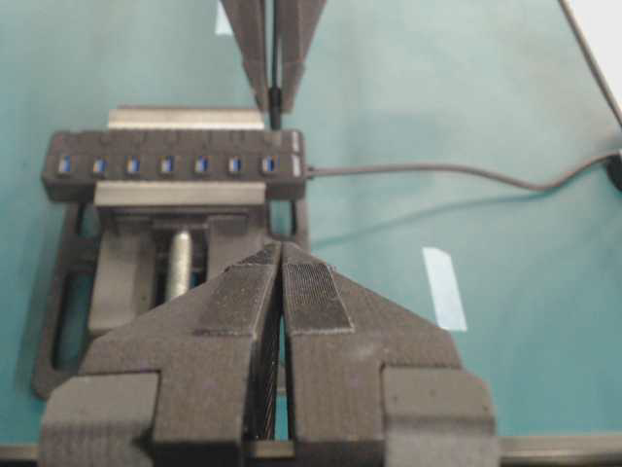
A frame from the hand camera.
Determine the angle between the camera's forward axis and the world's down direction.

About 36°

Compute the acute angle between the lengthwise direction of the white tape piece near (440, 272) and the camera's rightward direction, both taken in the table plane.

About 86°

